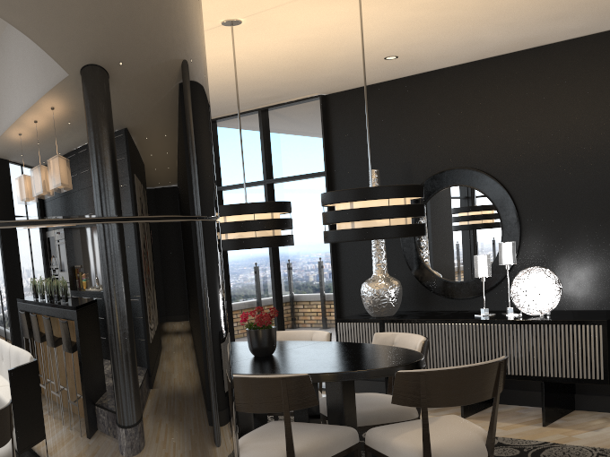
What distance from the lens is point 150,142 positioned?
1116 millimetres

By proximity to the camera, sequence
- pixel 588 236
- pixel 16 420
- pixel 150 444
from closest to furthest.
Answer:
pixel 16 420
pixel 150 444
pixel 588 236

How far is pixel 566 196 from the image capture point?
19.8 feet

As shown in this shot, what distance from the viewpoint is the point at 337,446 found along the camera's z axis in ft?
13.1

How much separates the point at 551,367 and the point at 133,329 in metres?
4.93

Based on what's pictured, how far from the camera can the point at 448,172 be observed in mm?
6617

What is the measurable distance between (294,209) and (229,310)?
137 centimetres

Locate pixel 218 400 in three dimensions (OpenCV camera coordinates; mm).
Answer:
(-137, 270, 1226)

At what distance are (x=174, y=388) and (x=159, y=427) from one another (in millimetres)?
63

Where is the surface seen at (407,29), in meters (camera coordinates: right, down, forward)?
(0.65, -1.26, 5.34)

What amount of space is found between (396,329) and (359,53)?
6.90 feet

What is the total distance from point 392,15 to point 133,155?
4143 mm

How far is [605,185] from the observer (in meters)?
5.88

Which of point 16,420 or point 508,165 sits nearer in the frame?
point 16,420

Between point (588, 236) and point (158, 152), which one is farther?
point (588, 236)

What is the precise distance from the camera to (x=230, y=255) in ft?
26.9

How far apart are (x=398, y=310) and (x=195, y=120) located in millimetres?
5888

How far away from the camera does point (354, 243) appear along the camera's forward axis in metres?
7.25

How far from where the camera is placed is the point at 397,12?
4.92 meters

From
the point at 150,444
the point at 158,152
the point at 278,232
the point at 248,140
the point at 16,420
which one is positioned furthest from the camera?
the point at 248,140

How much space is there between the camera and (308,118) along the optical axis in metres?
7.52

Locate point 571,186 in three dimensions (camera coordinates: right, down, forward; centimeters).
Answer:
(197, -30, 602)

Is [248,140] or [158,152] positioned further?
[248,140]
